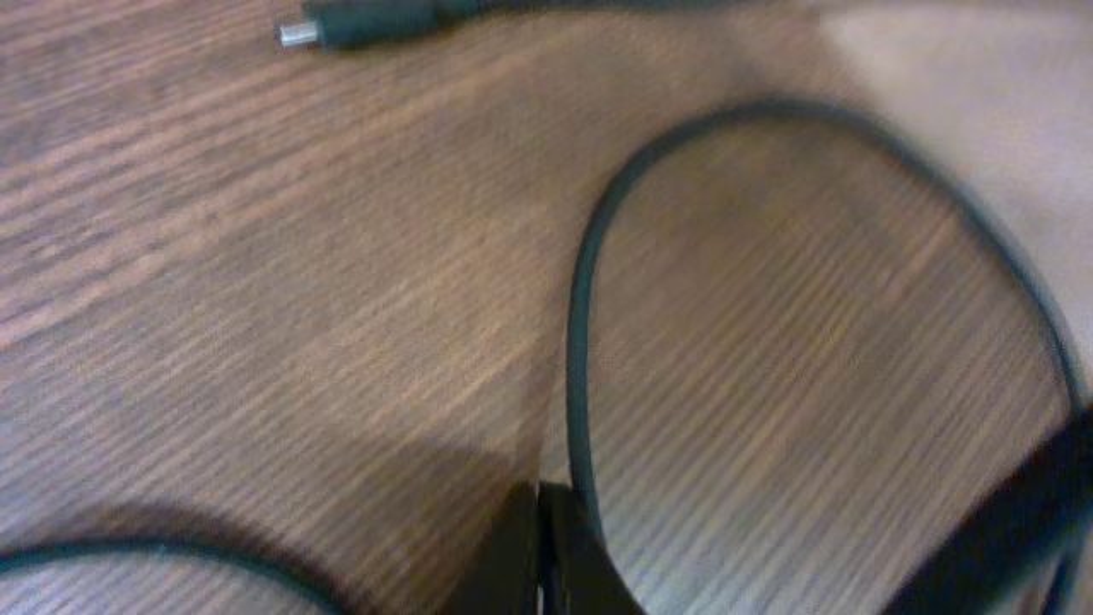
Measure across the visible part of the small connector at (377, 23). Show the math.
Physical span ≈ 3.5 cm
Edges: (280, 26), (456, 22)
Span in pixels = sqrt((456 - 280)^2 + (26 - 22)^2) = 176 px
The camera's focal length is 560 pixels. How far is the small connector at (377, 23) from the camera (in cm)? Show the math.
Distance = focal length * physical span / span in pixels = 560 * 3.5 / 176 = 11.1 cm
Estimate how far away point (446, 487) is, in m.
0.096
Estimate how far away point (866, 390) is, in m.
0.131
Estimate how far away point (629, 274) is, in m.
0.119
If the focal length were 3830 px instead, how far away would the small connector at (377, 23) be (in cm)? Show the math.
Distance = focal length * physical span / span in pixels = 3830 * 3.5 / 176 = 76.2 cm
